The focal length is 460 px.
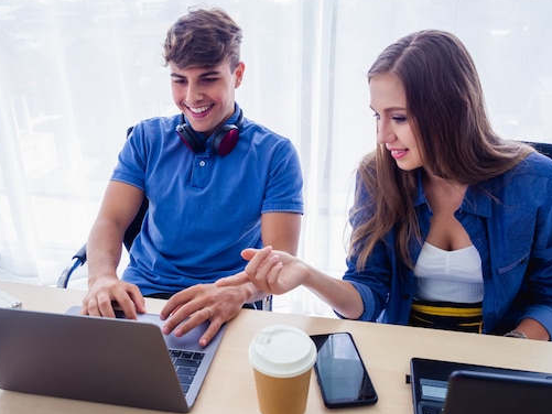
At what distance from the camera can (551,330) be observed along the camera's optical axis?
3.25 ft

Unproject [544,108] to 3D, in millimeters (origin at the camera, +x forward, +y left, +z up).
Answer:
(1623, -935, 344)

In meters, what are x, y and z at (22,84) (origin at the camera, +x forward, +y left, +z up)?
(2.00, 1.11, 0.54)

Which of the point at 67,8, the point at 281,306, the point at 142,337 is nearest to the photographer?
the point at 142,337

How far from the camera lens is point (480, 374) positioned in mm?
429

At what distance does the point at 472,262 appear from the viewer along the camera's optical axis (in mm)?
1063

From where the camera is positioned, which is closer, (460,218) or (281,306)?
(460,218)

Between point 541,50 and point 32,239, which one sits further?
point 32,239

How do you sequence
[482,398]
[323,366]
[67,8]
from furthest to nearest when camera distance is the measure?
[67,8] > [323,366] > [482,398]

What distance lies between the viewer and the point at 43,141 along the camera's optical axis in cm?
209

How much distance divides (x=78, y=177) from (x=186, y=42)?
1.20 metres

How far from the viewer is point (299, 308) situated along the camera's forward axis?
213 cm

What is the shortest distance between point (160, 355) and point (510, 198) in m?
0.82

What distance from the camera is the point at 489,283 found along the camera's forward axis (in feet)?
3.46

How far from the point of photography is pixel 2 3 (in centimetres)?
186

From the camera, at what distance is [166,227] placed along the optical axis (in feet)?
4.25

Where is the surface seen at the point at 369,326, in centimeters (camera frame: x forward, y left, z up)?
(88, -18, -22)

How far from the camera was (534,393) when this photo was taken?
0.43m

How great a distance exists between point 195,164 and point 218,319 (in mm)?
550

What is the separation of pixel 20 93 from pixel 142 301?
1.53 metres

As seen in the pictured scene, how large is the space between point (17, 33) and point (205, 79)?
1.18 metres

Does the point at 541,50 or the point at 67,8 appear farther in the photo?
the point at 67,8

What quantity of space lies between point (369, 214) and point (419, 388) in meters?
0.48
